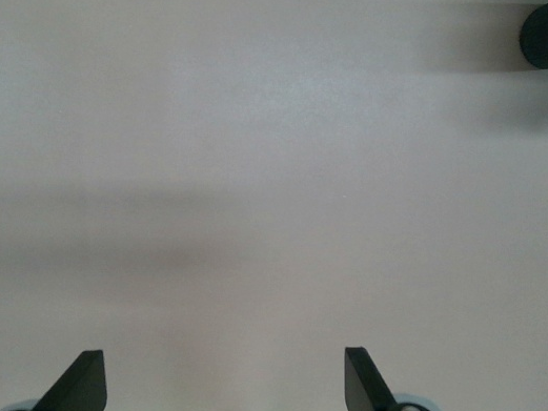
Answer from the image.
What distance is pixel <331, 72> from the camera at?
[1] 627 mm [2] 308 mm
1

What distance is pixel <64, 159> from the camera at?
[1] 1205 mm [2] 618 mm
2

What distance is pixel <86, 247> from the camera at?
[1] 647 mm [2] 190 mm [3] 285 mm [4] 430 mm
1

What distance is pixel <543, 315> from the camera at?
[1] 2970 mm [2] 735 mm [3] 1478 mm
2

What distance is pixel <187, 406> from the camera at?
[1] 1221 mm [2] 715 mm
2

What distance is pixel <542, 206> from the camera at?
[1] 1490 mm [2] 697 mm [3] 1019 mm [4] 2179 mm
2

